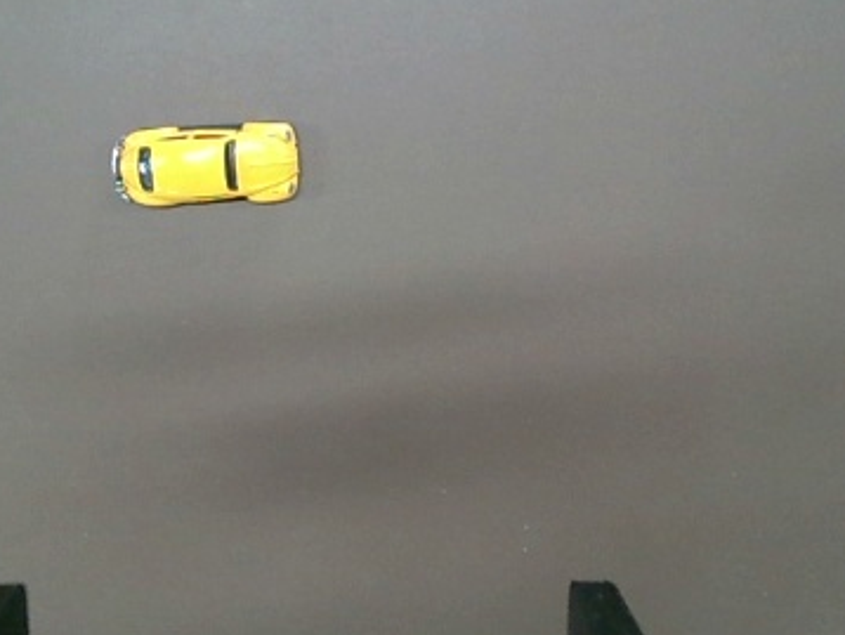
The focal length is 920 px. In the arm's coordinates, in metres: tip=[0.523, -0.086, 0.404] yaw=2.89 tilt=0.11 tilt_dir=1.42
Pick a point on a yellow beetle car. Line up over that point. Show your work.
Yellow beetle car: at (234, 159)
Where the gripper would land: (334, 219)
Error right in the image ≈ -0.057 m
Error up in the image ≈ 0.041 m
Image right, in the arm's axes = (cos(yaw), sin(yaw)) = (cos(2.89), sin(2.89)) = (-0.969, 0.249)
Image up, in the arm's axes = (-sin(yaw), cos(yaw)) = (-0.249, -0.969)
Move = error right × image right + error up × image up = -0.057 × (-0.969, 0.249) + 0.041 × (-0.249, -0.969) = (0.045, -0.054) m
New position = tip + move = (0.523, -0.086) + (0.045, -0.054) = (0.568, -0.140) m
Distance to move = √(0.045² + (-0.054)²) = 0.070 m
Lined up before moving (within 0.02 m)? 0.070 ≥ 0.02, so no
